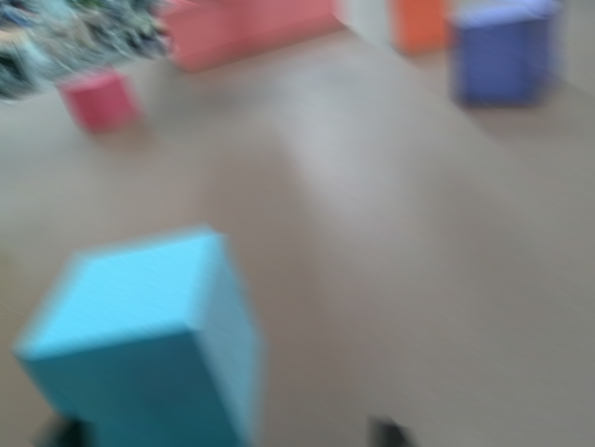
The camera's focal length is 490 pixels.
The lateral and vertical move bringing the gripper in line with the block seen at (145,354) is 2.7 centimetres to the left and 3.0 centimetres up.
